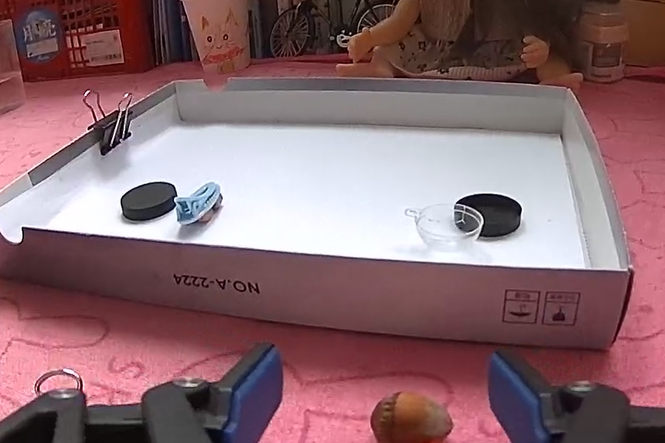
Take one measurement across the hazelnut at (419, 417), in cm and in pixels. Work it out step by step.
Physical size ≈ 2.3 cm
Opposite edges: (373, 433), (446, 408)
Size in the image = √((446 - 373)² + (433 - 408)²) = 77 px
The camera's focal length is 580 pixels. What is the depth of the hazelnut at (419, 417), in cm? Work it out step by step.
Depth = focal length × physical size / size in the image = 580 × 2.3 / 77 = 17.3 cm
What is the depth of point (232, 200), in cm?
31.5
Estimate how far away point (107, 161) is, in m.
0.35
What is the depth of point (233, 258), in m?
0.21
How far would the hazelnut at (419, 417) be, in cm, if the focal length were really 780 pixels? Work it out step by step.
Depth = focal length × physical size / size in the image = 780 × 2.3 / 77 = 23.3 cm
